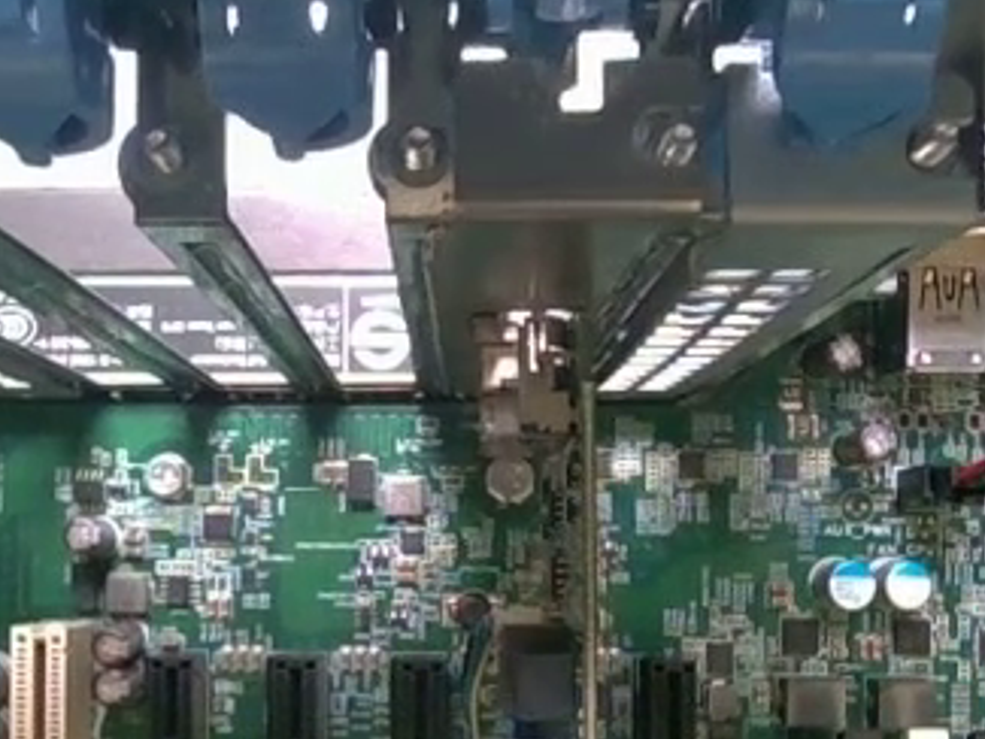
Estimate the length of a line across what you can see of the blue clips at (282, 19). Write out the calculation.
Physical size ≈ 1.1 cm
Opposite edges: (200, 25), (360, 15)
Apparent size = sqrt((360 - 200)^2 + (25 - 15)^2) = 160 px
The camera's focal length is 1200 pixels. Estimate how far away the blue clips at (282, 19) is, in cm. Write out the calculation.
Distance = focal length * physical size / apparent size = 1200 * 1.1 / 160 = 8.2 cm
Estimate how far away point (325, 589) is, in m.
0.205
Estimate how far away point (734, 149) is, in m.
0.094
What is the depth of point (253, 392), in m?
0.202
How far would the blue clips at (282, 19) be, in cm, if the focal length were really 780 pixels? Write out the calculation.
Distance = focal length * physical size / apparent size = 780 * 1.1 / 160 = 5.4 cm
